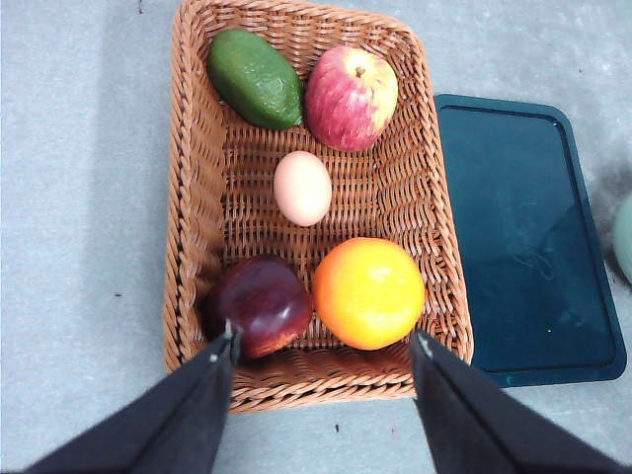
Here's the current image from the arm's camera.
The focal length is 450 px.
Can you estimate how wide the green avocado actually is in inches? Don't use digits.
Two inches.
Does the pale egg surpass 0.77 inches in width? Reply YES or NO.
YES.
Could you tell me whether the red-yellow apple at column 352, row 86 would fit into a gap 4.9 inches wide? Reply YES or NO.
YES.
